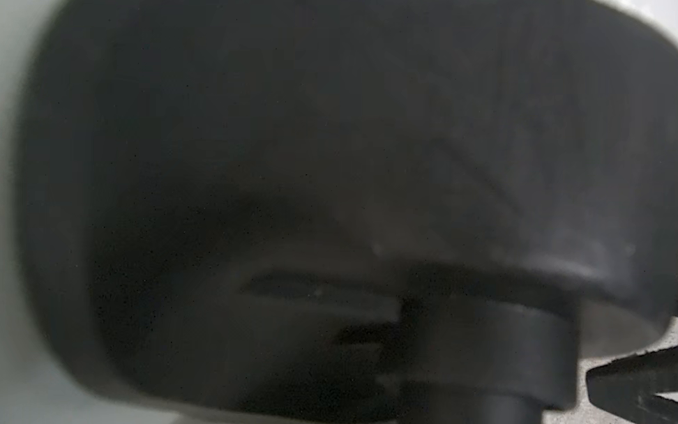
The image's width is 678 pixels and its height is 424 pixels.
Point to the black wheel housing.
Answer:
(361,150)

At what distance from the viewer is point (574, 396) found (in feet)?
0.153

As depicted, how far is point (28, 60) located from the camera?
5.6 centimetres

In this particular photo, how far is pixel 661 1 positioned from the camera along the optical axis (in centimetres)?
5.0

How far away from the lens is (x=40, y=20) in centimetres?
5.5
